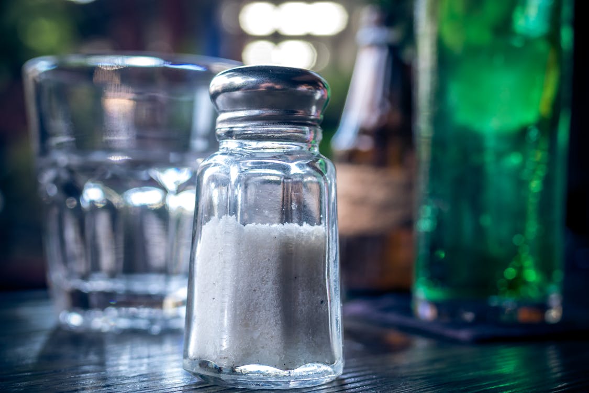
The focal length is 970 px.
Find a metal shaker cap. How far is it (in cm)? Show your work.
Location: (268, 96)
Edge pixels: (211, 96), (328, 96)
Apparent size = 328 - 211 = 117 px
Actual size ≈ 3.9 cm
Depth = focal length × actual size / apparent size = 970 × 3.9 / 117 = 32.3 cm
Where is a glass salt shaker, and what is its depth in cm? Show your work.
Location: (266, 237)
Edge pixels: (262, 386), (271, 67)
Apparent size = √((271 - 262)² + (386 - 67)²) = 319 px
Actual size ≈ 10.5 cm
Depth = focal length × actual size / apparent size = 970 × 10.5 / 319 = 31.9 cm
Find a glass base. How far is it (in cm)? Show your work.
Location: (489, 310)
Edge pixels: (413, 309), (562, 312)
Apparent size = √((562 - 413)² + (312 - 309)²) = 149 px
Actual size ≈ 6.3 cm
Depth = focal length × actual size / apparent size = 970 × 6.3 / 149 = 41.0 cm
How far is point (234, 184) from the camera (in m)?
0.325
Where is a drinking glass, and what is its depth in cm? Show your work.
Location: (120, 181)
Edge pixels: (115, 329), (122, 53)
Apparent size = √((122 - 115)² + (329 - 53)²) = 276 px
Actual size ≈ 11.3 cm
Depth = focal length × actual size / apparent size = 970 × 11.3 / 276 = 39.7 cm
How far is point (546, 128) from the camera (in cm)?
42.5
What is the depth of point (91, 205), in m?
0.403
